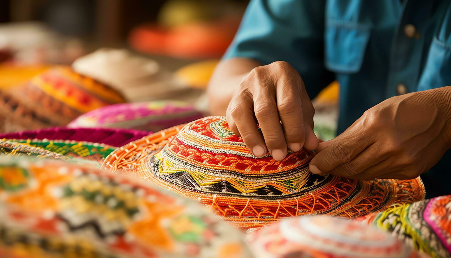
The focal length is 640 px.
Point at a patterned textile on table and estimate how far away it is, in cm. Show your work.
Location: (251, 177)
Endpoints: (107, 157), (422, 198)
Size in the image = √((422 − 107)² + (198 − 157)²) = 318 px
Actual size ≈ 33.1 cm
Depth = focal length × actual size ÷ size in the image = 640 × 33.1 ÷ 318 = 66.6 cm
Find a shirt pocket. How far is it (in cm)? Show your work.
Location: (345, 46)
Endpoints: (341, 73), (348, 22)
Size in the image = √((348 − 341)² + (73 − 22)²) = 51 px
Actual size ≈ 9.3 cm
Depth = focal length × actual size ÷ size in the image = 640 × 9.3 ÷ 51 = 116.7 cm
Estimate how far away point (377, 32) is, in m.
1.10
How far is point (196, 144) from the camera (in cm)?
67.1
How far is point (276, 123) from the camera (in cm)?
67.0
